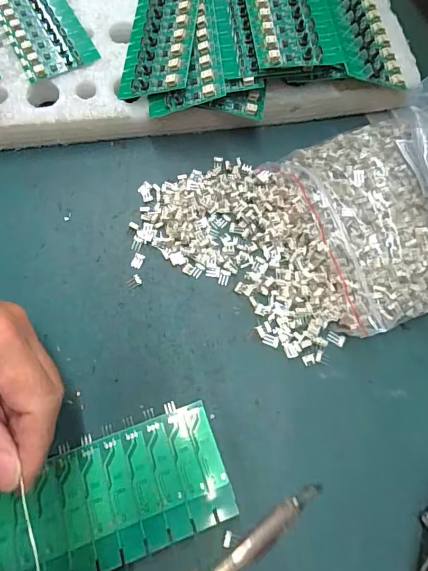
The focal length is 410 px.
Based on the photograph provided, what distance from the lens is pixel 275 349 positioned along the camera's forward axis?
30.7cm

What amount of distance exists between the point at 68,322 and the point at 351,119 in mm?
291

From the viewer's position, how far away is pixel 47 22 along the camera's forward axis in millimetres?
308

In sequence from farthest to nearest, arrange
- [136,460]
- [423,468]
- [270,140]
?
[270,140], [423,468], [136,460]

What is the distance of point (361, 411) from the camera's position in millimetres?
308

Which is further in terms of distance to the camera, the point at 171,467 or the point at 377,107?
the point at 377,107

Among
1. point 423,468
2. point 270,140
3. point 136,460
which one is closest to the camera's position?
point 136,460

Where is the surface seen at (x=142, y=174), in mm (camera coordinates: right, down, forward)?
(-59, -93, 327)

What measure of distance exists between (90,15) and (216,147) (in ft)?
0.546

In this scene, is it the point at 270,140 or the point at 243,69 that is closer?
the point at 243,69

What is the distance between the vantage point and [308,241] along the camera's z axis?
1.051 feet

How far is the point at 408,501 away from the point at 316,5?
13.74 inches

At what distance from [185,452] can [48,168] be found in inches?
9.20

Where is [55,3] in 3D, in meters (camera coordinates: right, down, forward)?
(-0.142, -0.253, 0.318)

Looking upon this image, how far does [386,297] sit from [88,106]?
10.25 inches

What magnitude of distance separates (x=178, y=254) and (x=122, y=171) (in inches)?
3.43

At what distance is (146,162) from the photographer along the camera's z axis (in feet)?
1.086

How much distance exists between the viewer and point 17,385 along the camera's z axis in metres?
0.195

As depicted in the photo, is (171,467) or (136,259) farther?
(136,259)

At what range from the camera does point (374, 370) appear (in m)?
0.315

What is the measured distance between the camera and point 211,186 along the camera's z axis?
323 mm

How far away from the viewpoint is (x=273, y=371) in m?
0.304

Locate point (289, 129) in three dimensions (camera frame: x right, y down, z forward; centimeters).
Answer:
(6.7, -13.9, 35.4)
